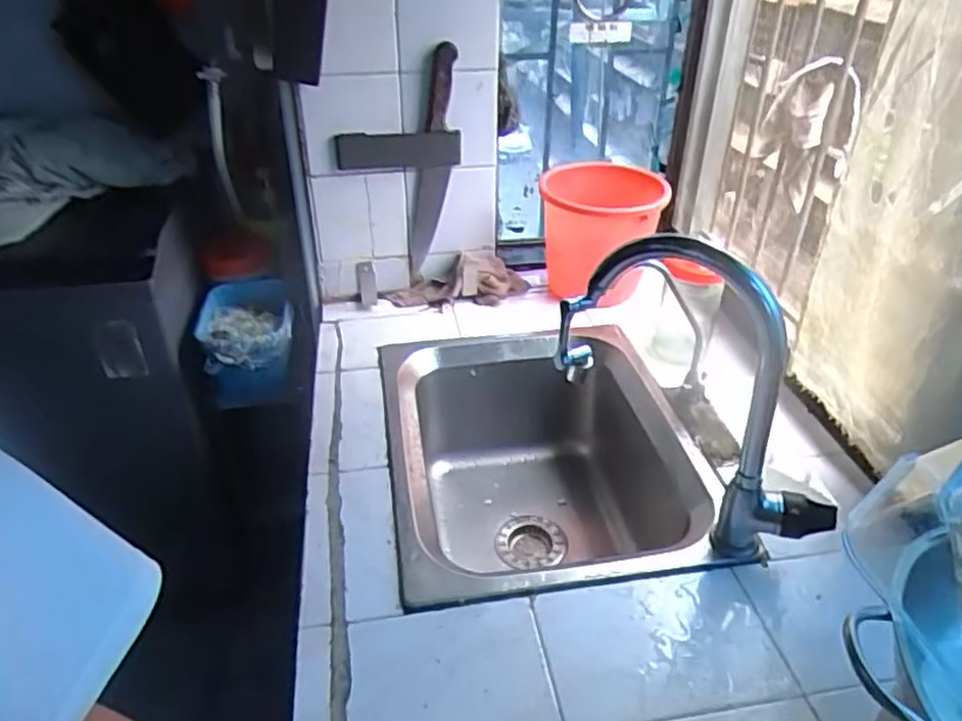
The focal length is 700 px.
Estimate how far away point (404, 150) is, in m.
1.071
